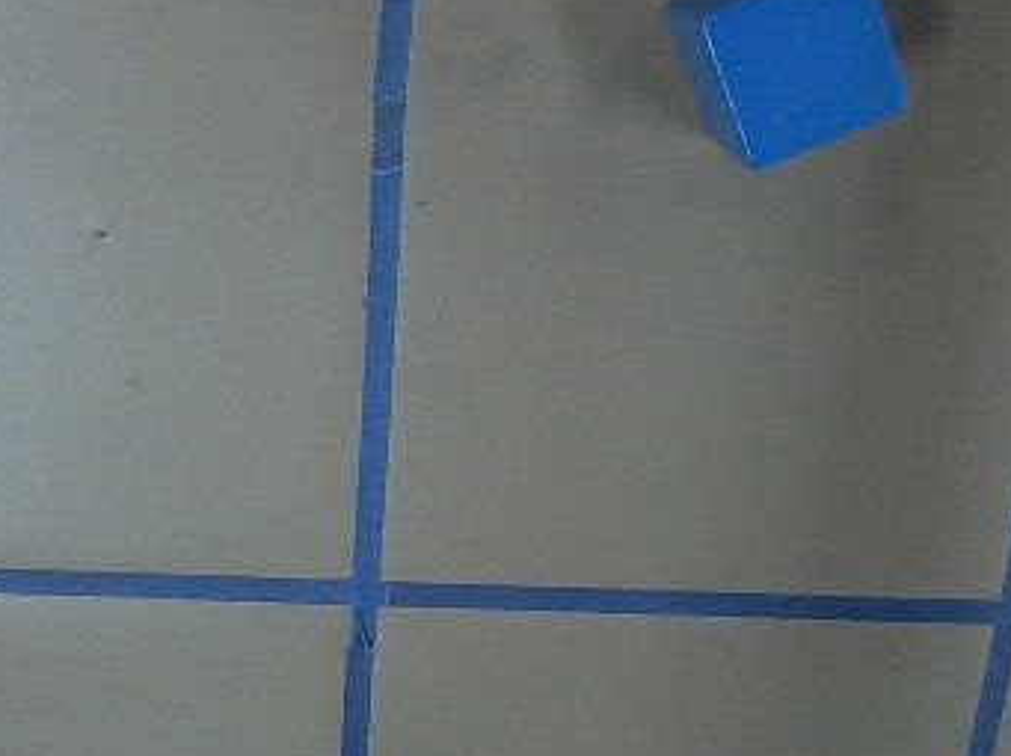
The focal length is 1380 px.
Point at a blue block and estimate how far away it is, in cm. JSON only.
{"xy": [787, 51], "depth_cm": 38.9}
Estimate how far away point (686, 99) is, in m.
0.444
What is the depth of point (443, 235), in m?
0.456
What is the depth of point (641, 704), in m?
0.513
